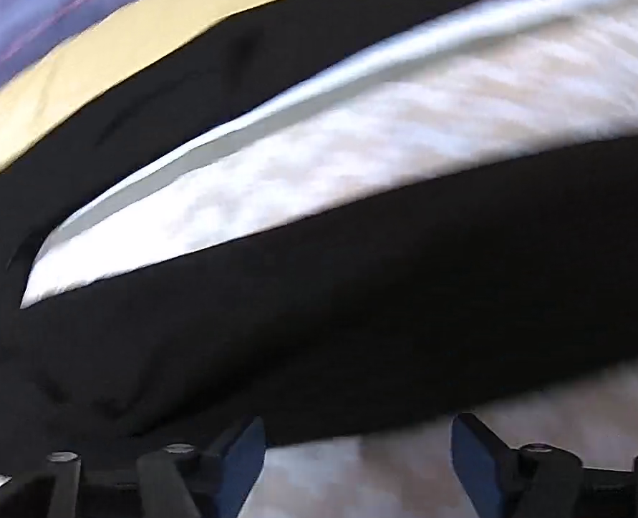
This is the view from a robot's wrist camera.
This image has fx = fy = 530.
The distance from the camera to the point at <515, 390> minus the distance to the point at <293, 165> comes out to -8.4 cm.
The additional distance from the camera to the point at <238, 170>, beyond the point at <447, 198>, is 5.4 cm.
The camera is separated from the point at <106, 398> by 22.6 cm.
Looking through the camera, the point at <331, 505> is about 16.3 cm away.
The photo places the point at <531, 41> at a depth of 23.1 cm.
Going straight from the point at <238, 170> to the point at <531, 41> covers 15.9 cm.
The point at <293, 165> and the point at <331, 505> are 15.1 cm apart.
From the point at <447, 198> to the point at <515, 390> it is 8.0 cm.
